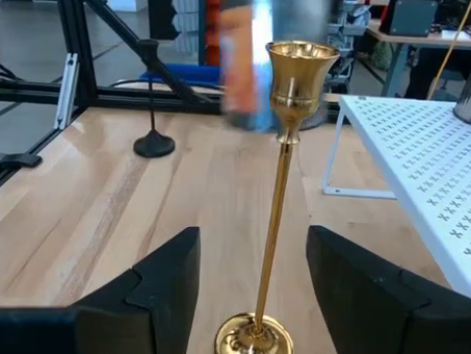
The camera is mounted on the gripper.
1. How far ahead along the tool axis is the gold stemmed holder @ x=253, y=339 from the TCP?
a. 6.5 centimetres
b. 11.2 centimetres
b. 11.2 centimetres
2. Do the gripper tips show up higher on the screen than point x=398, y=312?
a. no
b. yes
b. yes
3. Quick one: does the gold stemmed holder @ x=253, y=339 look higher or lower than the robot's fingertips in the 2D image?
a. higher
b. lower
b. lower
